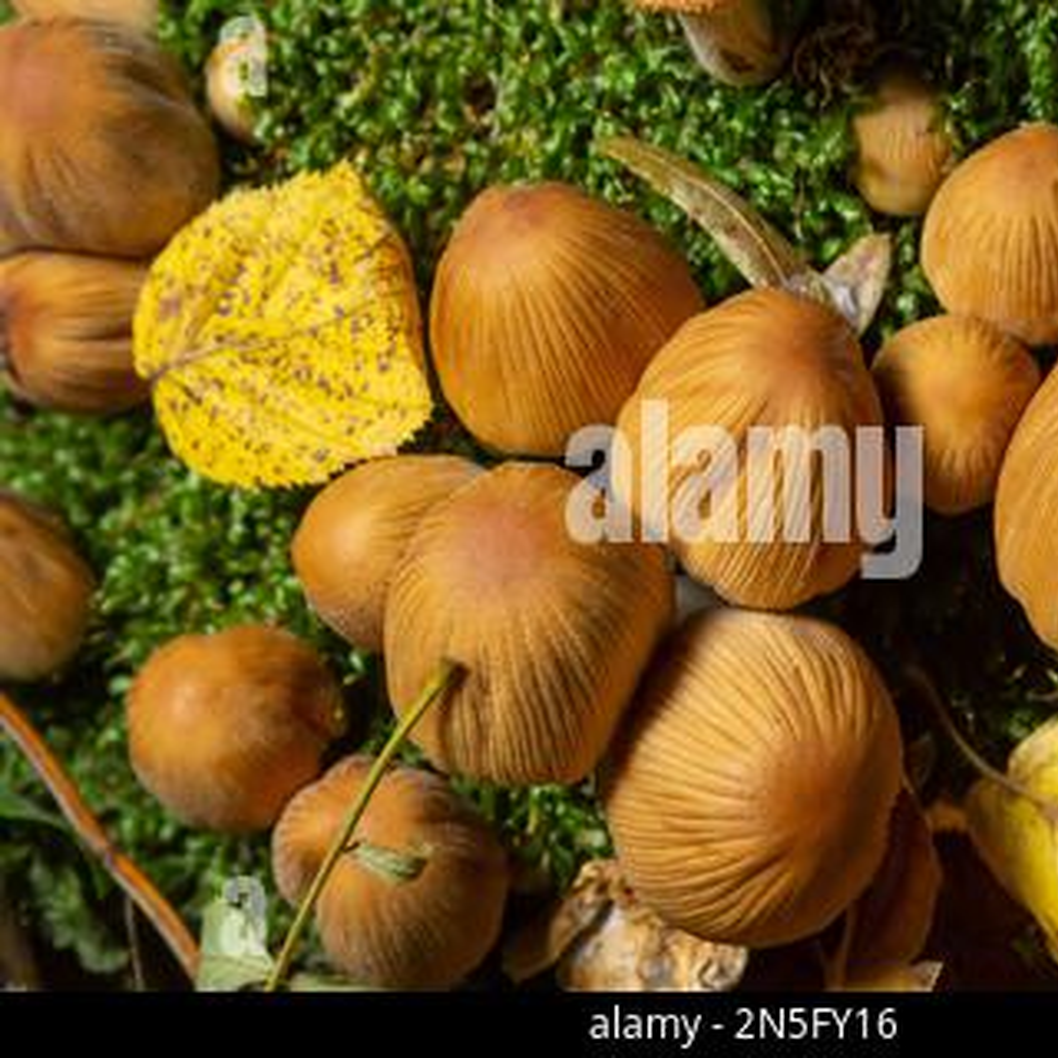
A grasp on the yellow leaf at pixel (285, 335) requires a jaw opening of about 2.6 cm.
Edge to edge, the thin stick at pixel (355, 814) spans 0.1 cm.
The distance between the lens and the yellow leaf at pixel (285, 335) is 24.2 cm.
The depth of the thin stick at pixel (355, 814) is 21.0 cm.
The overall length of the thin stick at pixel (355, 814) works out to 2.8 cm.
